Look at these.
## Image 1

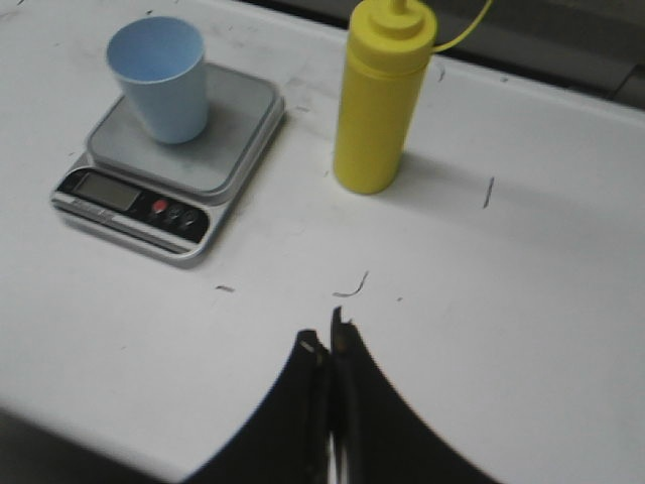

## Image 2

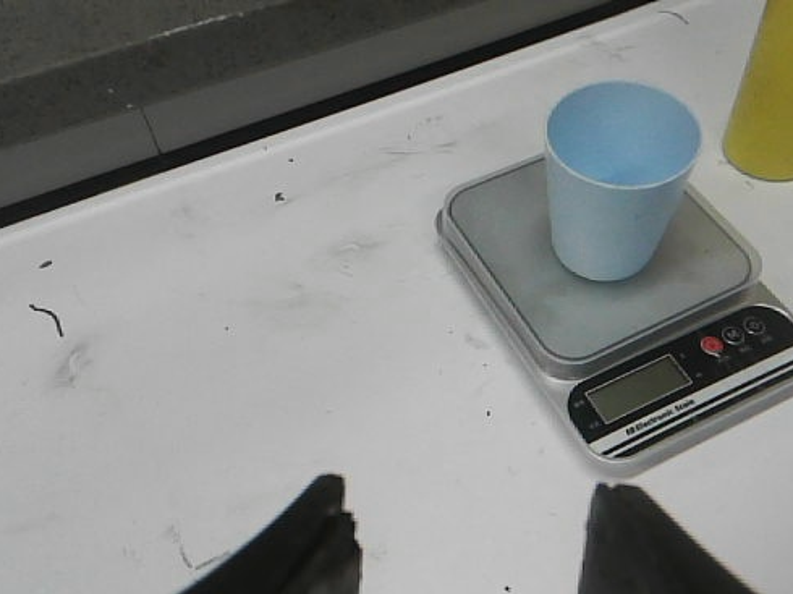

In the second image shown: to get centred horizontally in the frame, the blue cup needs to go left.
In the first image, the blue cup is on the left.
